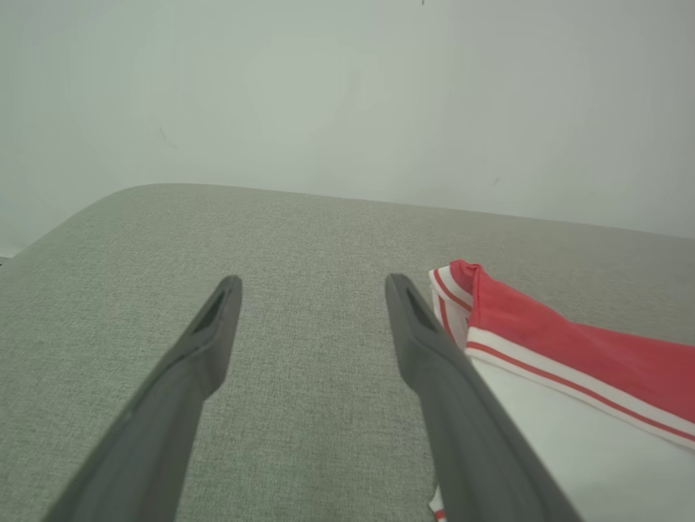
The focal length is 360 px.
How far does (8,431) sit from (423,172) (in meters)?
0.621

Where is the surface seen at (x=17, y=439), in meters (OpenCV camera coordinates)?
(-0.177, 0.096, 0.160)

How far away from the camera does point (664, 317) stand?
0.307 meters

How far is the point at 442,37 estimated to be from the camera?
539 millimetres

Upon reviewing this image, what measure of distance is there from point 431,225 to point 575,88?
379 mm

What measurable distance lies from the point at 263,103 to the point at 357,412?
526 mm

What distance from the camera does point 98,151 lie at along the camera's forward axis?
592 mm

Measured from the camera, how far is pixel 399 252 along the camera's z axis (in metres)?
0.343

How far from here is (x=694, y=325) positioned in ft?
0.989

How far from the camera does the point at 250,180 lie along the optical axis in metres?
0.629

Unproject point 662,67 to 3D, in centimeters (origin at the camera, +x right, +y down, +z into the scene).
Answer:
(47.8, -29.3, 56.4)

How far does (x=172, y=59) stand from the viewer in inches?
20.94

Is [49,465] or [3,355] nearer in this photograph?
[49,465]

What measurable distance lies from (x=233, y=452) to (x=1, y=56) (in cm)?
76.0

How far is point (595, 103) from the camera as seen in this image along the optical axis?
58.7 cm

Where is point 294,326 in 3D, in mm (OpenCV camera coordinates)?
(-38, 47, 245)

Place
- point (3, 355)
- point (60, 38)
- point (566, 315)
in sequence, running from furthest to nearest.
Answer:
point (60, 38) → point (566, 315) → point (3, 355)

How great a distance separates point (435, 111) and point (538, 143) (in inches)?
7.22

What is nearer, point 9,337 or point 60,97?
point 9,337

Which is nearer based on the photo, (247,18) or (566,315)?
(566,315)

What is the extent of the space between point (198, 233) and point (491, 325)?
27.5 centimetres

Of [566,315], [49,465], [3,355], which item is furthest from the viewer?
[566,315]

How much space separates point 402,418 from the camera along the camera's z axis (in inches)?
7.89
